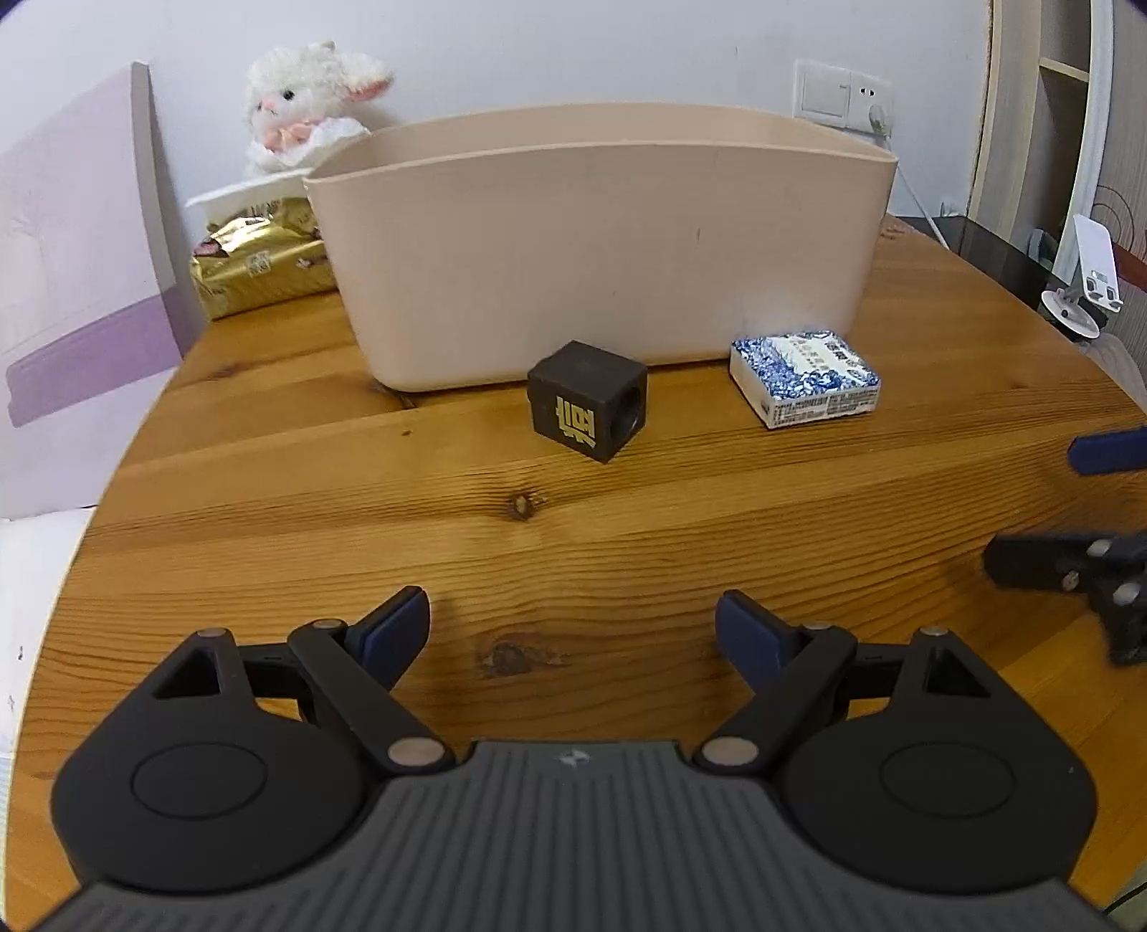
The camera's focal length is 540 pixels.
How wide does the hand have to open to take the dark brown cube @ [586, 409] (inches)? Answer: Around 2.2in, I'd say.
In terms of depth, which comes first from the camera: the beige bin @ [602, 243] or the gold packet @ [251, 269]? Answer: The closer one is the beige bin.
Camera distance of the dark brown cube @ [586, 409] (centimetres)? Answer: The depth is 21.0cm.
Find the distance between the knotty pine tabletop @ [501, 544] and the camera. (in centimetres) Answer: About 19.7cm from the camera.
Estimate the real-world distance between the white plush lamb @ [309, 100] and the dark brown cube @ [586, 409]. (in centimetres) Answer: Roughly 43.5cm in a straight line.
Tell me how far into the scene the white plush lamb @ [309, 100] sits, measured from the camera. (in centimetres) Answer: The camera is 36.6cm from the white plush lamb @ [309, 100].
